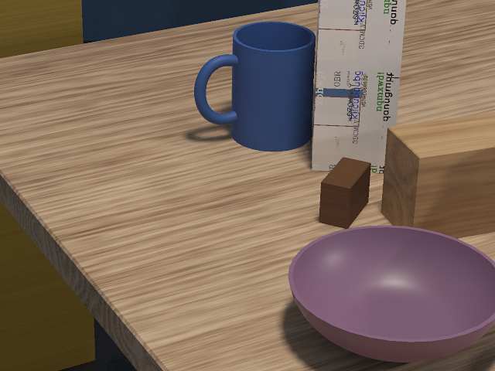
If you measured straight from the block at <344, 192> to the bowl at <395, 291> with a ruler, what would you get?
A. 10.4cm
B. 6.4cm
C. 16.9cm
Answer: A.
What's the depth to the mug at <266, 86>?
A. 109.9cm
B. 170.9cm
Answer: A.
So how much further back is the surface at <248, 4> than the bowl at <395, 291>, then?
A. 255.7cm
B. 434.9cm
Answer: A.
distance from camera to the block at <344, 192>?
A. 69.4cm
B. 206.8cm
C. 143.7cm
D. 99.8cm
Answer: D.
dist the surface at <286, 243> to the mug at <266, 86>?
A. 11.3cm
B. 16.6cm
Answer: B.
